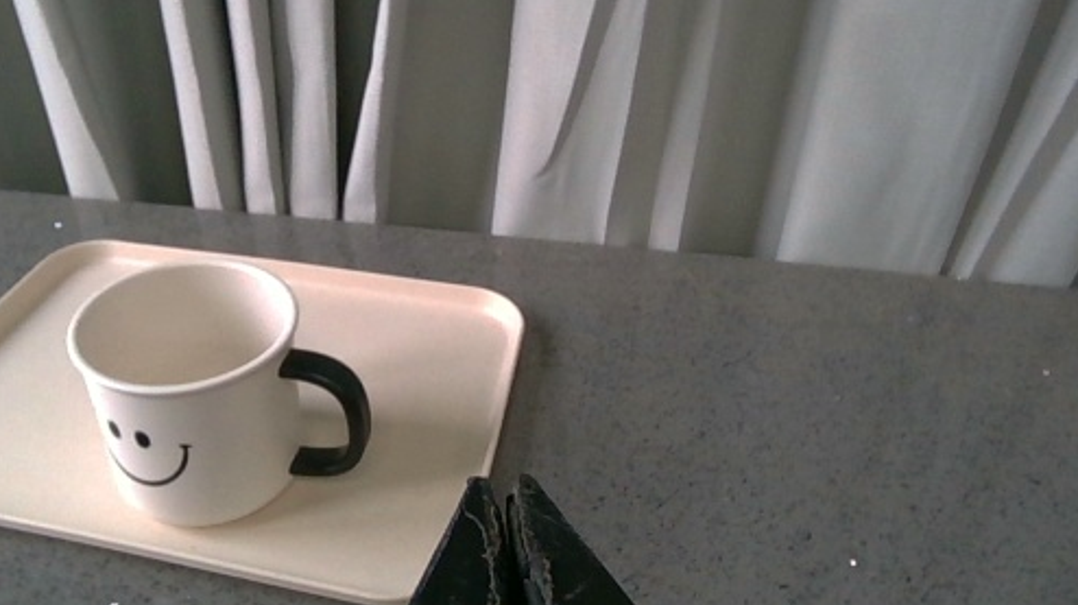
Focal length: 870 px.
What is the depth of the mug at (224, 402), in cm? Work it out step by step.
Physical size ≈ 11.7 cm
Edges: (167, 267), (267, 501)
Apparent size = √((267 - 167)² + (501 - 267)²) = 254 px
Distance from the camera = focal length × physical size / apparent size = 870 × 11.7 / 254 = 40.1 cm
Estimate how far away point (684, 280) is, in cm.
55.3
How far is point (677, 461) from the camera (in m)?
0.419
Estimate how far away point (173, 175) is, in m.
0.645
